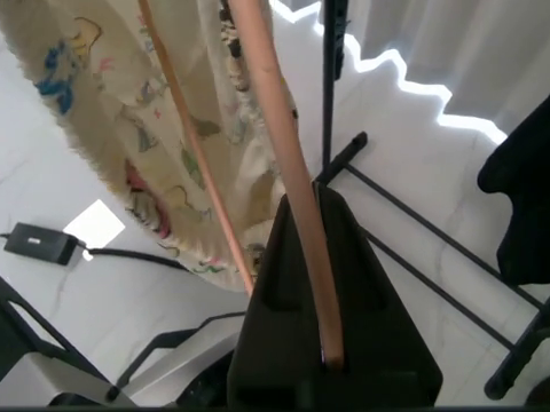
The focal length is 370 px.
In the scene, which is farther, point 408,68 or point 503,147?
point 408,68

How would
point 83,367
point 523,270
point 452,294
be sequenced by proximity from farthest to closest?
point 452,294, point 523,270, point 83,367

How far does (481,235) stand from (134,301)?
1.04 meters

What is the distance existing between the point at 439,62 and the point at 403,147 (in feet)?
1.14

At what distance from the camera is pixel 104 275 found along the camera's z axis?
3.714 ft

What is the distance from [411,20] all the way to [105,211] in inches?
48.50

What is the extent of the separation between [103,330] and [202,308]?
0.974 feet

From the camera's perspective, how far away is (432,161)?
1.18 metres

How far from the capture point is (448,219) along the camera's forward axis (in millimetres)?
1111

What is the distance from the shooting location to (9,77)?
142.2 cm

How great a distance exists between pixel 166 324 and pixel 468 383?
32.67 inches

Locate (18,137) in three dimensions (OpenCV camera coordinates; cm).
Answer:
(-92.4, -24.6, 132.8)

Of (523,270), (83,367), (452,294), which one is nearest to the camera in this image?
(83,367)

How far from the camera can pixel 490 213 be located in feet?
3.59

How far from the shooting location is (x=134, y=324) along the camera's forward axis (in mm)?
1070

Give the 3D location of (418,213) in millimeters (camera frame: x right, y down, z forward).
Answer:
(442, 22, 1129)

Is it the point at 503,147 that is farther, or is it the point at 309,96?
the point at 309,96

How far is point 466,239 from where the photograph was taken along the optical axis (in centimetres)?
107.9

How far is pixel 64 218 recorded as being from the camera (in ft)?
3.97

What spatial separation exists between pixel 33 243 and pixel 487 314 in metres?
1.36

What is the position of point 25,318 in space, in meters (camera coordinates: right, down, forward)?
(-0.245, 0.111, 0.361)

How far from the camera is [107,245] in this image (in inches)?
45.75
